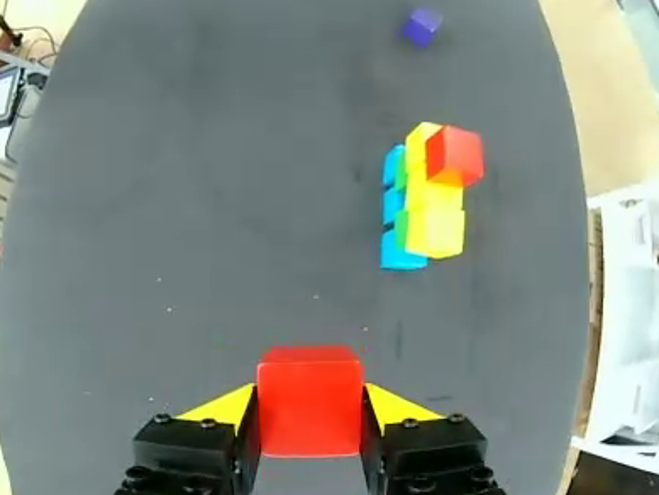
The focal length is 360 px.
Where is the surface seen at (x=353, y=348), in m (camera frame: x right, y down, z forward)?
(0.021, 0.087, 0.301)

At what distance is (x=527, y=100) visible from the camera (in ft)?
1.319

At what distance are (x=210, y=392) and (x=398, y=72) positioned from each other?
14.41 inches

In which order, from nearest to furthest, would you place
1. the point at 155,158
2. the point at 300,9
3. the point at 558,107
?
1. the point at 155,158
2. the point at 300,9
3. the point at 558,107

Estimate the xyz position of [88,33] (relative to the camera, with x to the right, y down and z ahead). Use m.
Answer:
(-0.260, -0.239, 0.273)

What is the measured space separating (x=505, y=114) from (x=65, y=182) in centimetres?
48.6

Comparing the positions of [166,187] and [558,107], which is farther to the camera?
[558,107]

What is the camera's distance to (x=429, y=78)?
362 millimetres

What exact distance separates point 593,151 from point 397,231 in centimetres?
194.0

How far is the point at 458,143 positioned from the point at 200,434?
21.3cm

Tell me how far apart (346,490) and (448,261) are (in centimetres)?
24.3

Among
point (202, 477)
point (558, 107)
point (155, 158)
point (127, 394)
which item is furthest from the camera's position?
point (558, 107)

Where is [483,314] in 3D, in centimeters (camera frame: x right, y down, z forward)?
(15.8, 6.8, 33.9)

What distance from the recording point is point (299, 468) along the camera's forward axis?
274 mm

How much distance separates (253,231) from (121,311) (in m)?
0.131

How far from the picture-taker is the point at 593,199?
1362 millimetres

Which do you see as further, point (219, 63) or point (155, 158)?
point (219, 63)

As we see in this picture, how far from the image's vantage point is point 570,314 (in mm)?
374

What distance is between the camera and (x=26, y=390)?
21.9 centimetres

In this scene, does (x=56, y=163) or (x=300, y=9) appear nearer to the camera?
(x=56, y=163)

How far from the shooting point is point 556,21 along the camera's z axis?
166.4 centimetres

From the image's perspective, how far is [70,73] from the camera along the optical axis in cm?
26.4

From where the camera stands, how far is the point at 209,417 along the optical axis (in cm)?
8.0
